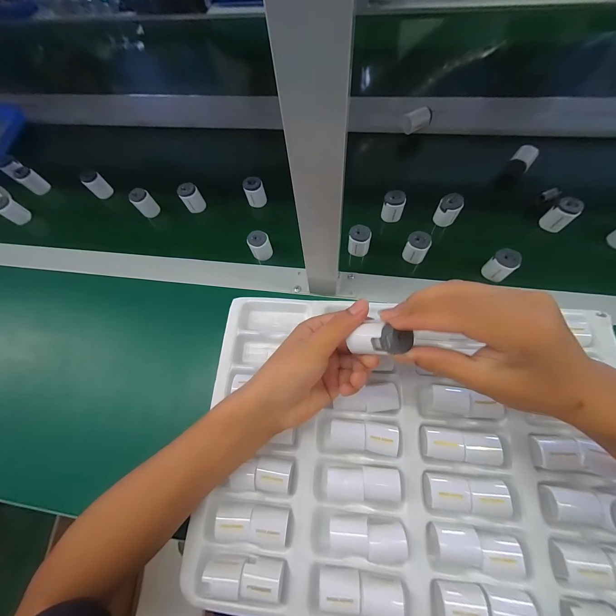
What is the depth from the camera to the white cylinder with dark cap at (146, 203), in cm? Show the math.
Edges: (132, 189), (157, 216)
Physical size parallel to the image plane ≈ 6.1 cm
Size in pixels = √((157 − 132)² + (216 − 189)²) = 37 px
Focal length ≈ 280 px
Depth = focal length × physical size / size in pixels = 280 × 6.1 / 37 = 46.2 cm
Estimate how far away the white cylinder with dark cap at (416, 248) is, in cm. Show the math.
Edges: (424, 231), (409, 263)
Physical size parallel to the image plane ≈ 4.9 cm
Size in pixels = √((424 − 409)² + (263 − 231)²) = 35 px
Depth = focal length × physical size / size in pixels = 280 × 4.9 / 35 = 39.2 cm
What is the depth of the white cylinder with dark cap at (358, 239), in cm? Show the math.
Edges: (359, 224), (359, 257)
Physical size parallel to the image plane ≈ 4.8 cm
Size in pixels = 257 − 224 = 33 px
Depth = focal length × physical size / size in pixels = 280 × 4.8 / 33 = 40.7 cm
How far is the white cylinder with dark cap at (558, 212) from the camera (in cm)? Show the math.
Edges: (542, 229), (579, 199)
Physical size parallel to the image plane ≈ 6.7 cm
Size in pixels = √((579 − 542)² + (229 − 199)²) = 48 px
Depth = focal length × physical size / size in pixels = 280 × 6.7 / 48 = 39.1 cm
